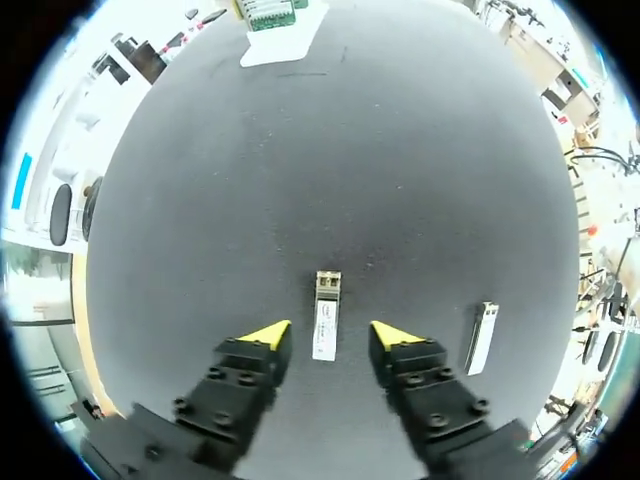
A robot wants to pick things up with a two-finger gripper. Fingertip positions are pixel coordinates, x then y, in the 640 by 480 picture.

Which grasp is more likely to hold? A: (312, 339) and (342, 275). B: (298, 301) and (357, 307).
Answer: B

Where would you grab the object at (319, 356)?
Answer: [[274, 339], [380, 286]]

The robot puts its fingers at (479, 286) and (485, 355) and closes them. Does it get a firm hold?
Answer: No

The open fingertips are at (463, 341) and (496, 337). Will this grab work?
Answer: Yes

